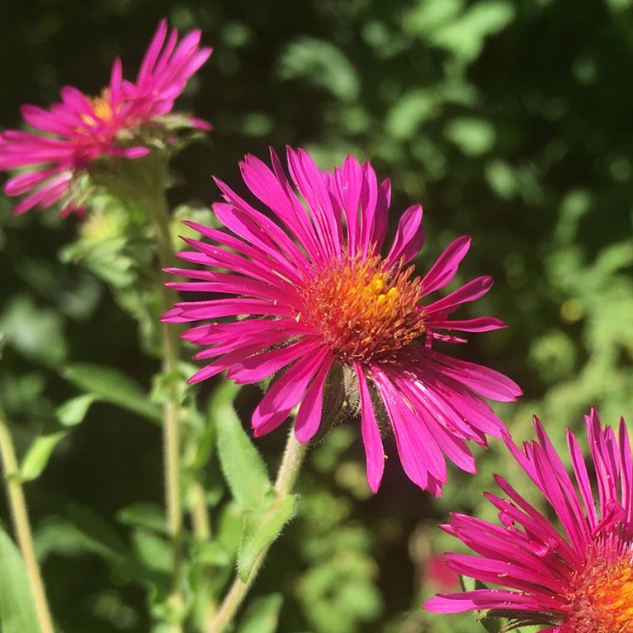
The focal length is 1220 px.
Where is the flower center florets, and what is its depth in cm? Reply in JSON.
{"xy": [364, 308], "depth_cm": 12.7}
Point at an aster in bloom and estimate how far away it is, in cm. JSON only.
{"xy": [615, 629], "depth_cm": 12.4}
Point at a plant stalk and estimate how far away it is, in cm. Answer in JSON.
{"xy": [169, 432], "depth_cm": 15.3}
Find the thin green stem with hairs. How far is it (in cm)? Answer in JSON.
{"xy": [230, 597], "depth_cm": 12.9}
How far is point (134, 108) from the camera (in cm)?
13.7
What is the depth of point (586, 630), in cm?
12.4
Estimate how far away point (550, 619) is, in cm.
12.1
